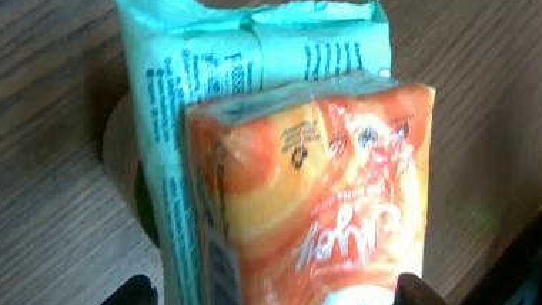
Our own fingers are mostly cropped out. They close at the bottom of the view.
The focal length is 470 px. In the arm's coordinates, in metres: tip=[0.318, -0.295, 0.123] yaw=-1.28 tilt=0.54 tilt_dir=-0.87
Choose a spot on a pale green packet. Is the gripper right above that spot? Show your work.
Pale green packet: at (204, 53)
Going straight down, the gripper lands at: (252, 289)
Error right in the picture ≈ 0.000 m
Error up in the picture ≈ 0.048 m
Picture right, in the arm's axes = (cos(yaw), sin(yaw)) = (cos(-1.28), sin(-1.28)) = (0.287, -0.958)
Picture up, in the arm's axes = (-sin(yaw), cos(yaw)) = (0.958, 0.287)
Move = error right × picture right + error up × picture up = 0.000 × (0.287, -0.958) + 0.048 × (0.958, 0.287) = (0.046, 0.014) m
Target = tip + move = (0.318, -0.295) + (0.046, 0.014) = (0.364, -0.281) m
Length of the move = √(0.046² + 0.014²) = 0.048 m
Lined up (within 0.02 m)? 0.048 ≥ 0.02, so no
